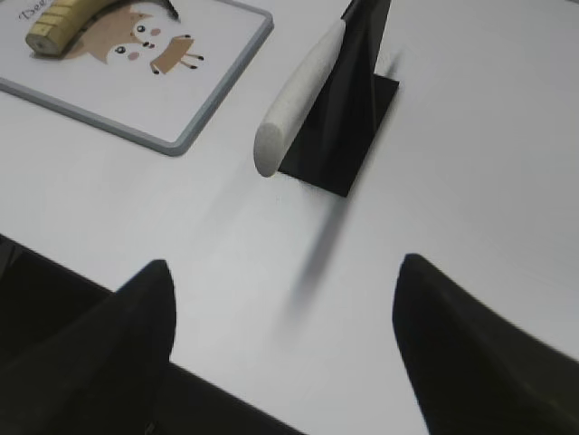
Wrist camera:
The knife handle @ x=298, y=95 — how much sideways and how much up or down to line up? Give it in mm.
10 millimetres right, 20 millimetres up.
How much distance separates the camera from the knife handle @ x=298, y=95? Give it in mm.
267 millimetres.
